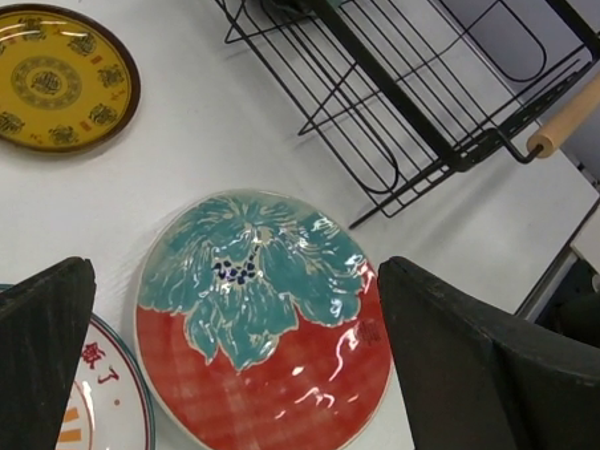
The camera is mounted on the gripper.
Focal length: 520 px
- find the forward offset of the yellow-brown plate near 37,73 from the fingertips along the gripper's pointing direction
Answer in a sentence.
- The forward distance from the fingertips along the gripper's pointing direction to the yellow-brown plate near 37,73 is 28.0 centimetres.
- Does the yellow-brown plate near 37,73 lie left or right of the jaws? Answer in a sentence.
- For alignment with the yellow-brown plate near 37,73, the direction of travel is left.
